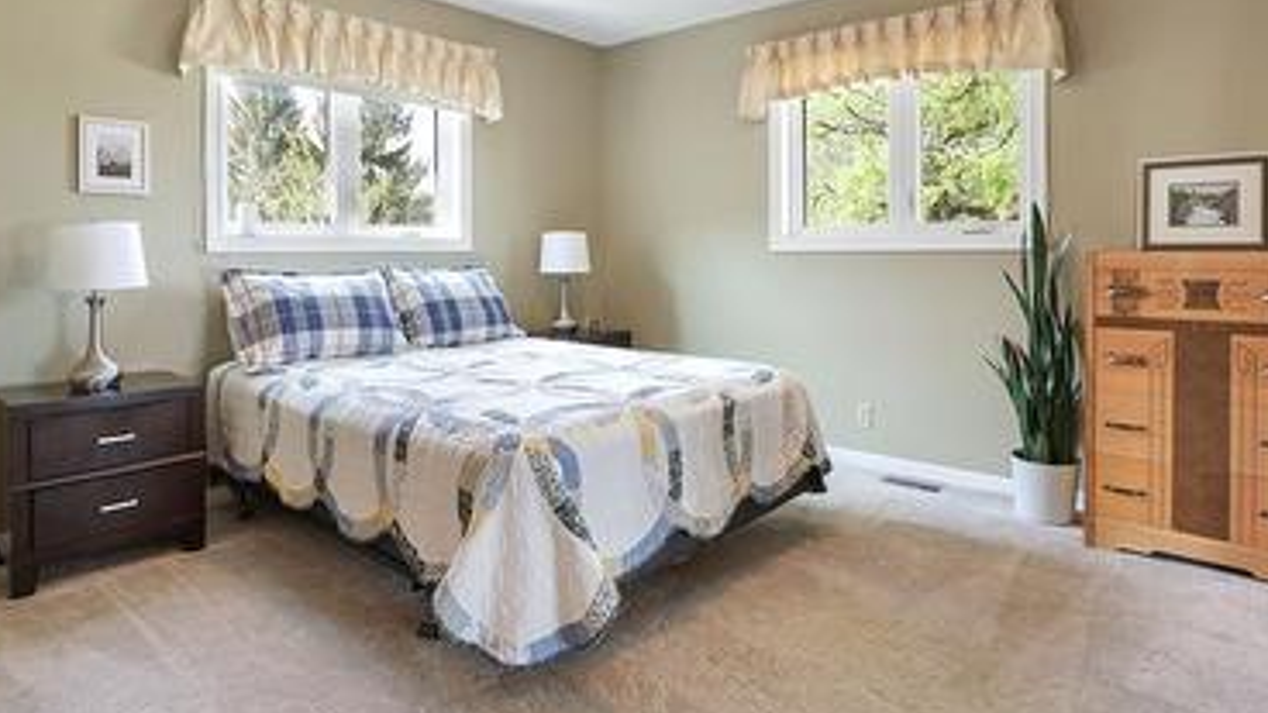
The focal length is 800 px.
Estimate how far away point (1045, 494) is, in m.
3.234
